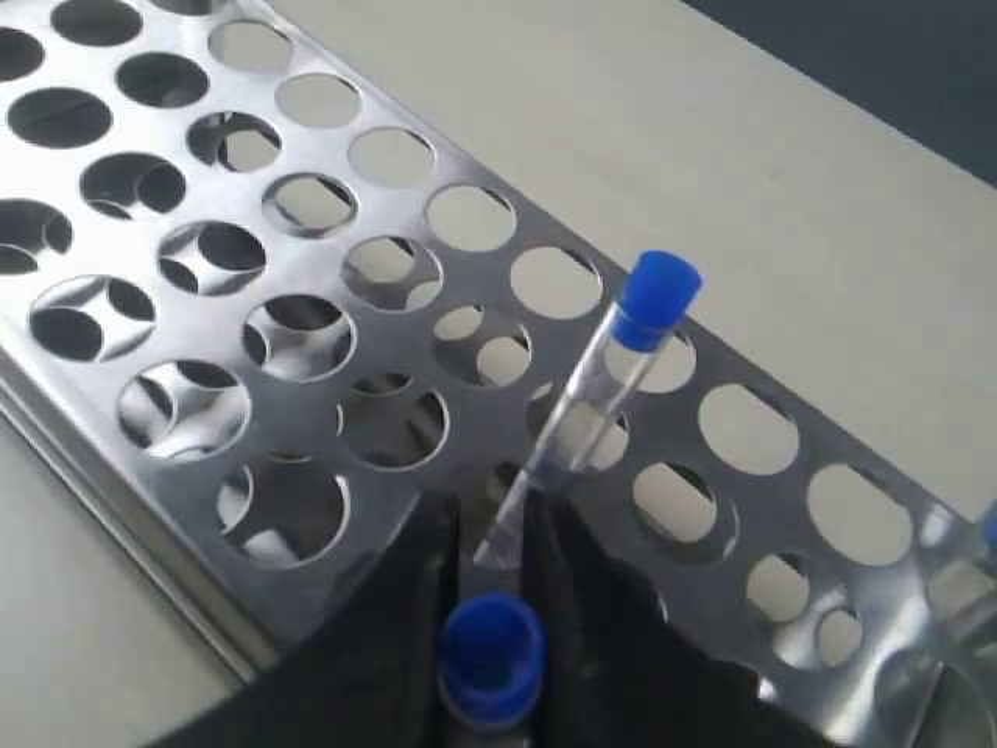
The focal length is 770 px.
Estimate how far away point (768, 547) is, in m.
0.145
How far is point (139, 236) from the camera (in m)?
0.159
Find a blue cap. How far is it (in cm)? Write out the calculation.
Location: (662, 287)
Edges: (629, 346), (678, 257)
Size in pixels = sqrt((678 - 629)^2 + (346 - 257)^2) = 102 px
True size: about 1.8 cm
Depth = focal length * true size / size in pixels = 770 * 1.8 / 102 = 13.6 cm
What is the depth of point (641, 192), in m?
0.339
